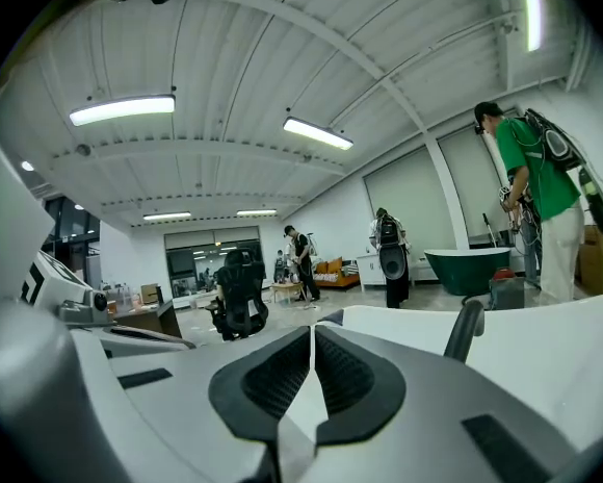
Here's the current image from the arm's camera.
**Question:** Checking: how far is pixel [285, 195] from my camera right now in centimeters? Round it.
**Answer:** 494

**Question:** Could you work out the distance between pixel [420, 290] and pixel [166, 247] in centimeters? Round it.
**Answer:** 689

**Question:** I'd like the distance from the camera to pixel [235, 259]. Use centimeters. Round it.
**Answer:** 148

